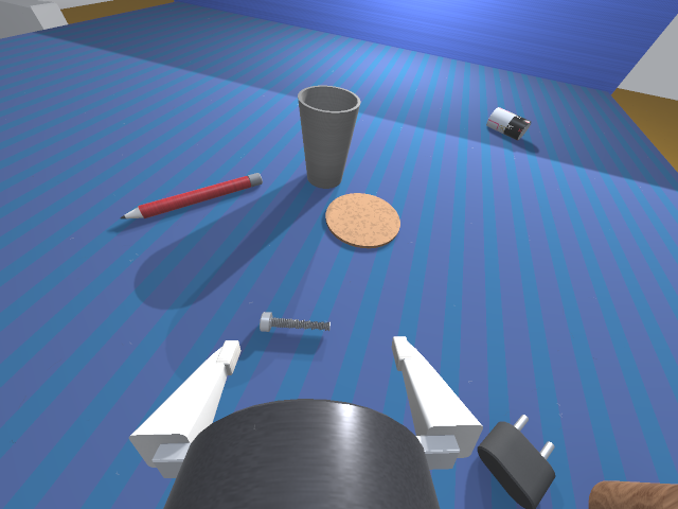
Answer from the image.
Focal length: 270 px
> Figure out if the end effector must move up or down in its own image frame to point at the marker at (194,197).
In this camera frame, the fingers aim at the marker at (194,197) once they move up.
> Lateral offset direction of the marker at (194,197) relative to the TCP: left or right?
To reach the marker at (194,197), the hand has to go left.
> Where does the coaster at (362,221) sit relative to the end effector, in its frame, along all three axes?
The arm brings its fingertips to the coaster at (362,221) by translating the gripper 4.4 cm right, 0.0 cm up and 17.9 cm forward.
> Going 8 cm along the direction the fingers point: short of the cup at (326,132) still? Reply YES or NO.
YES
